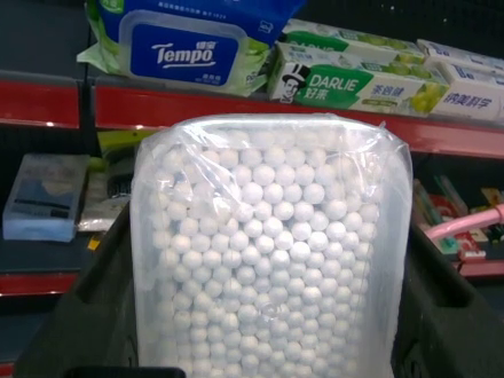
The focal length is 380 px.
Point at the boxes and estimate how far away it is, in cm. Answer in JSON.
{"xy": [355, 79], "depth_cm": 42.1}
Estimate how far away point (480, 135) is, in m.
0.525
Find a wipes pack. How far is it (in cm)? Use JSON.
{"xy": [183, 46], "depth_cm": 34.4}
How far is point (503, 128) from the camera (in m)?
0.532
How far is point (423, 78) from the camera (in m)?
0.446
